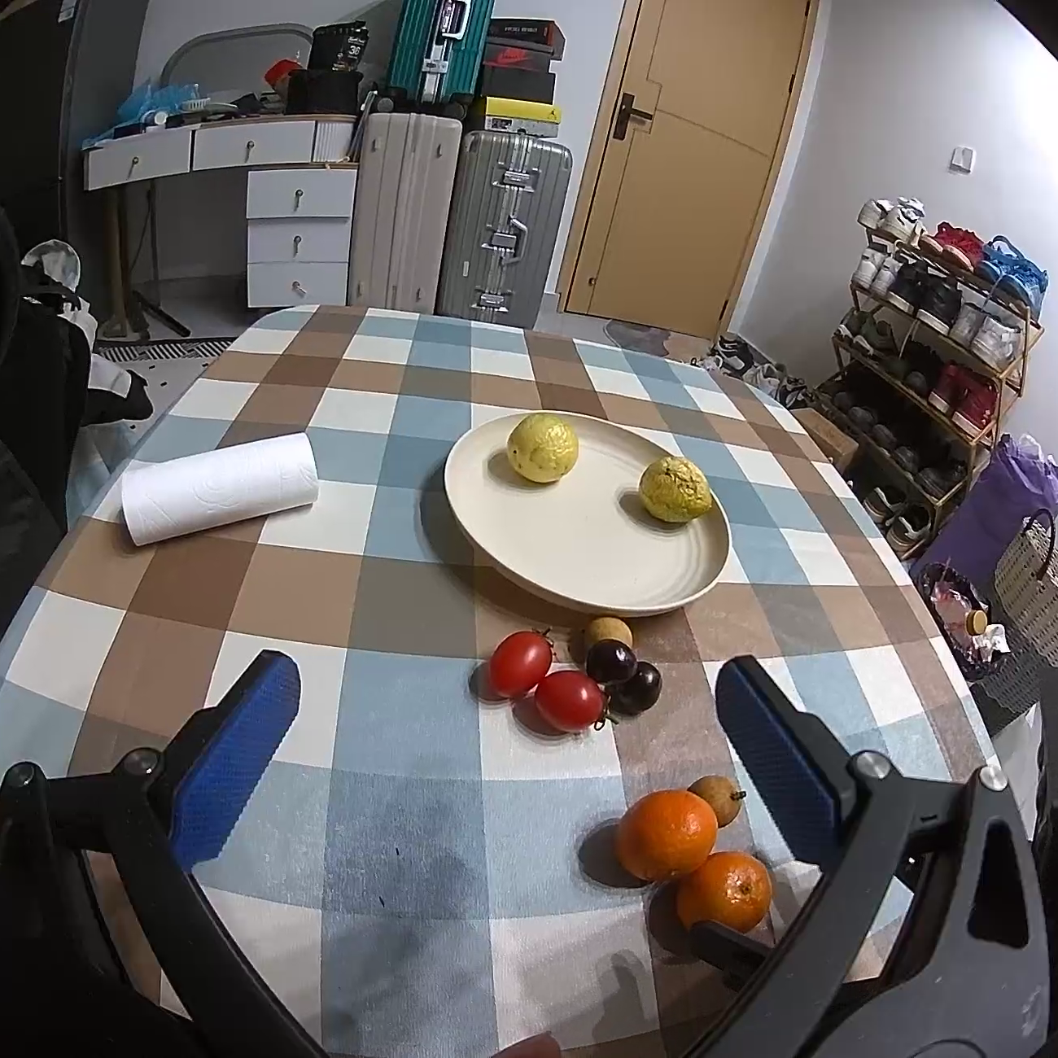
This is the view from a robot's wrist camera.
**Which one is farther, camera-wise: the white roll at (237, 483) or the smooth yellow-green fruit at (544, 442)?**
smooth yellow-green fruit

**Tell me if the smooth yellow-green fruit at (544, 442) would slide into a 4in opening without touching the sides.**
yes

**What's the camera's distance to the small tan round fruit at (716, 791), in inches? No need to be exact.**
7

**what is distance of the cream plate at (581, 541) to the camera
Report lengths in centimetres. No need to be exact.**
33

